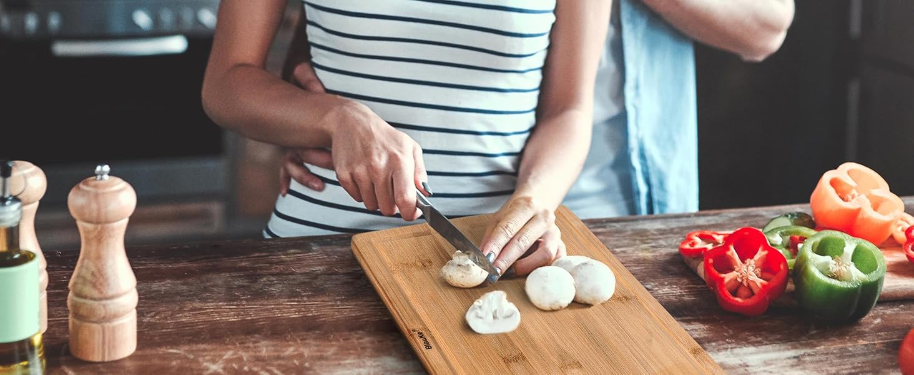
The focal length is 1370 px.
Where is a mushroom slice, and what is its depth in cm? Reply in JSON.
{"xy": [492, 314], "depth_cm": 119.3}
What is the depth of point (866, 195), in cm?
140.8
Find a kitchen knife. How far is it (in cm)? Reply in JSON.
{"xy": [454, 236], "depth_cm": 128.6}
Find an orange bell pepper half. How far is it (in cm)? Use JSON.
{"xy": [856, 203], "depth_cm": 138.8}
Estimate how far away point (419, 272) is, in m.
1.295
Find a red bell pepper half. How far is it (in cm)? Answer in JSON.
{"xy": [746, 272], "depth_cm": 124.8}
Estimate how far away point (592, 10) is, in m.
1.485
